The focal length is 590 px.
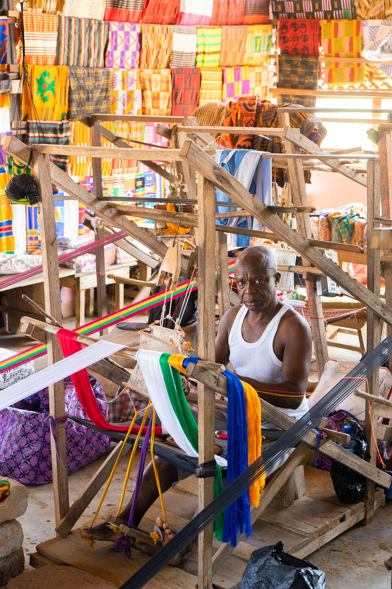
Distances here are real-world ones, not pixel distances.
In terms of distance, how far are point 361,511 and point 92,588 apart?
152 cm

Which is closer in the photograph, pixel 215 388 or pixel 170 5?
pixel 215 388

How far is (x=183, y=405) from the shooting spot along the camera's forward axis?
2.26 m

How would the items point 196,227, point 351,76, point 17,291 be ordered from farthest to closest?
1. point 351,76
2. point 17,291
3. point 196,227

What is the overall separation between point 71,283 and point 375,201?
13.8ft

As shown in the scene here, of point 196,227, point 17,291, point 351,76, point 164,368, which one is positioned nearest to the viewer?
point 164,368

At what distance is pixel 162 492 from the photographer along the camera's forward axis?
288cm

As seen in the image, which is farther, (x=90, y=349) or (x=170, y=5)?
(x=170, y=5)

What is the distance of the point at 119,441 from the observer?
3.12 metres

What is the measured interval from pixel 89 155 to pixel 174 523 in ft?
6.02

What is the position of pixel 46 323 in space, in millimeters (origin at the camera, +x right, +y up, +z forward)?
(-675, -129, 2648)

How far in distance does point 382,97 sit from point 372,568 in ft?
20.0

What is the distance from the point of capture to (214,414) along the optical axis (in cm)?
226

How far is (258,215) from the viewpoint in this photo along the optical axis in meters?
2.29

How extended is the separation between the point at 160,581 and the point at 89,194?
6.00 ft

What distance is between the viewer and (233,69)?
8172 millimetres

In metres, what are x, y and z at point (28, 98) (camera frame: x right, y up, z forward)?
(-1.66, 1.95, 5.84)

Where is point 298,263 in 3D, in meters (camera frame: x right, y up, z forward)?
(0.94, 0.29, 5.38)

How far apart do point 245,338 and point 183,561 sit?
3.60 ft

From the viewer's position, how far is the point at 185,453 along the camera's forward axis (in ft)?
8.16

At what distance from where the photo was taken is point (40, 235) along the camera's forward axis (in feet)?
8.83

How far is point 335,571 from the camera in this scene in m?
2.80
